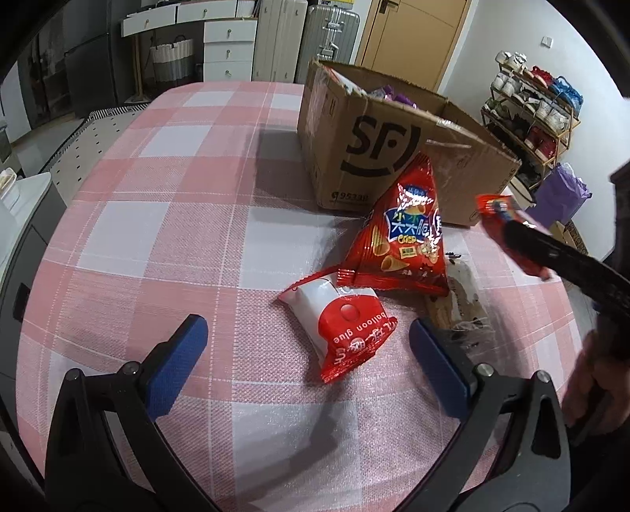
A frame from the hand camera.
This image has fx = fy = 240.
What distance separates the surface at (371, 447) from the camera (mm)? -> 106 mm
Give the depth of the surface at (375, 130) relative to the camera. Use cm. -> 14.6 cm
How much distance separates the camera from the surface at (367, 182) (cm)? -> 18.3 cm
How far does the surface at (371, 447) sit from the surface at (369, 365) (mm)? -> 57 mm
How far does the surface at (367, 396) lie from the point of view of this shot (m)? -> 0.127 m
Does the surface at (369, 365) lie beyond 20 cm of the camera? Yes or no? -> No
